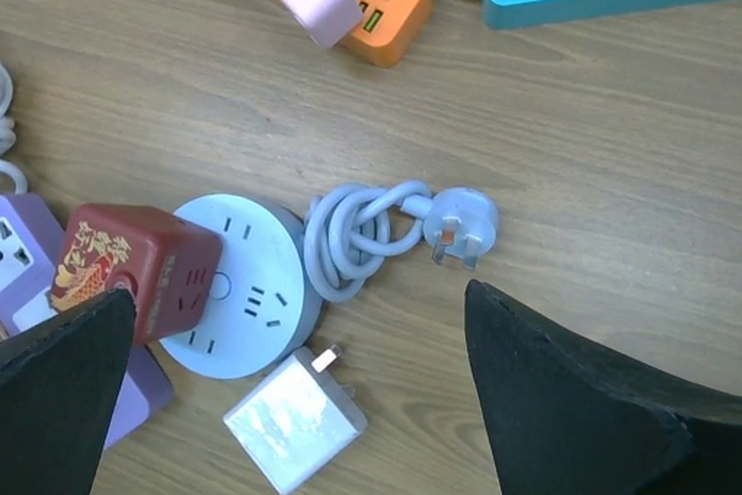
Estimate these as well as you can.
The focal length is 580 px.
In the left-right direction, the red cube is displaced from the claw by 7.3cm left.
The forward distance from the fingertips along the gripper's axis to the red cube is 7.5cm.
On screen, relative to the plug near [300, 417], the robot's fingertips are higher.
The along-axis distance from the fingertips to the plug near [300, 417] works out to 3.4cm.
